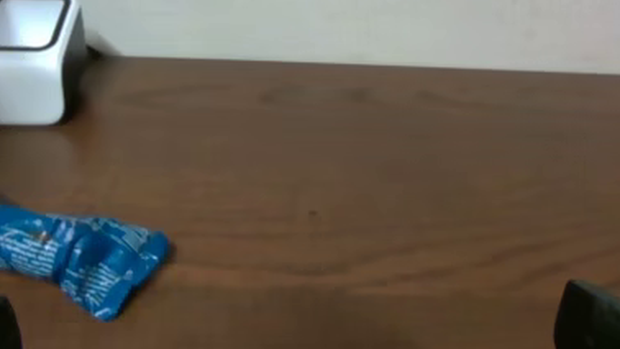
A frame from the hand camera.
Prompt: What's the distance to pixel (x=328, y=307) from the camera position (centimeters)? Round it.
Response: About 30 cm

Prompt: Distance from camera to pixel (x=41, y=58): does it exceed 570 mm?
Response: No

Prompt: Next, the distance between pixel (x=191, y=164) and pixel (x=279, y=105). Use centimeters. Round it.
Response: About 12 cm

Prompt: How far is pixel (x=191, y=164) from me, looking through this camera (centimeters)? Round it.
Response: About 41 cm

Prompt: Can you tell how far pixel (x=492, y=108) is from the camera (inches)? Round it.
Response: About 20 in

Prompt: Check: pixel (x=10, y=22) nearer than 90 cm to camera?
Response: Yes

